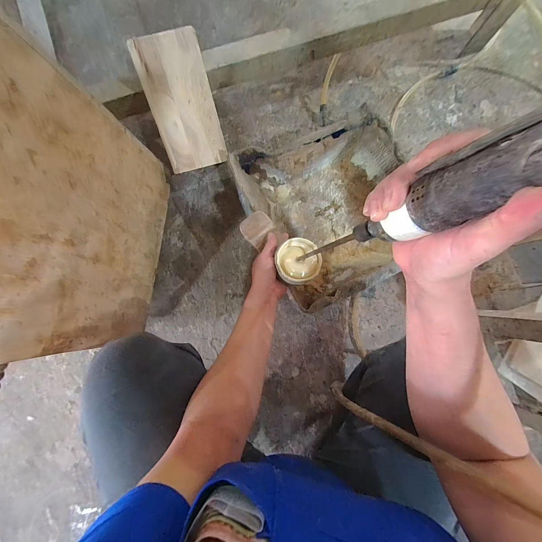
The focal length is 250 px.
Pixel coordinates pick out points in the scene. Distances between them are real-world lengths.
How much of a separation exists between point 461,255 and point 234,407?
285 millimetres

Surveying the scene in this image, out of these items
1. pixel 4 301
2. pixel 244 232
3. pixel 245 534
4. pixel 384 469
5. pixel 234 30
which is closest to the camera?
pixel 245 534

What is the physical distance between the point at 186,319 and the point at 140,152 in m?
0.386

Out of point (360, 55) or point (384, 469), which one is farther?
point (360, 55)

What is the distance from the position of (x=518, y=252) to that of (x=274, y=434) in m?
0.751

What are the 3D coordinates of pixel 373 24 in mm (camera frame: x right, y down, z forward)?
(215, -518, 534)

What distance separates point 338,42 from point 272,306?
0.583 metres

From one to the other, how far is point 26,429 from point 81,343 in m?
0.427

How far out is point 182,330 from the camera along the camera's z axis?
642 millimetres

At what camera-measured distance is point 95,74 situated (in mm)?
706

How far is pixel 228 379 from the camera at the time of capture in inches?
12.72

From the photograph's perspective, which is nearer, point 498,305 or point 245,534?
point 245,534

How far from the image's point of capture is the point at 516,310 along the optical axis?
0.477 metres

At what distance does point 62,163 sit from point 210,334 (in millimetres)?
445

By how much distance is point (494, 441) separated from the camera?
0.733 feet

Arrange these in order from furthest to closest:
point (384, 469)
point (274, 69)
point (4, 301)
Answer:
1. point (274, 69)
2. point (384, 469)
3. point (4, 301)

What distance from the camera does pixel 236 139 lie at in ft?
2.259

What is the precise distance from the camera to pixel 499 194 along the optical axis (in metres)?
0.133

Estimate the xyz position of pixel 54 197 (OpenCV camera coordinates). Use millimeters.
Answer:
(-282, -96, 330)

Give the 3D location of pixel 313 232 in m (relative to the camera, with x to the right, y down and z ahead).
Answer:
(0.108, -0.098, 0.654)

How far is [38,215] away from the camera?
31.3cm

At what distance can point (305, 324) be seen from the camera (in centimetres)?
64.6

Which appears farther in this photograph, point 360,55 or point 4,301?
point 360,55
